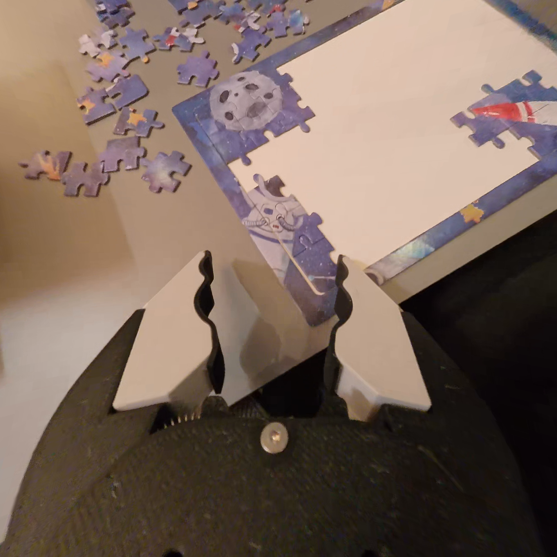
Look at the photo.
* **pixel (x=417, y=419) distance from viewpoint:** 6 centimeters
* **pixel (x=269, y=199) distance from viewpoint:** 17 centimeters
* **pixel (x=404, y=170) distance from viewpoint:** 17 centimeters
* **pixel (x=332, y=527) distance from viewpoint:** 4 centimeters
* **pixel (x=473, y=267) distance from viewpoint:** 15 centimeters
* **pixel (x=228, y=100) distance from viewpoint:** 20 centimeters
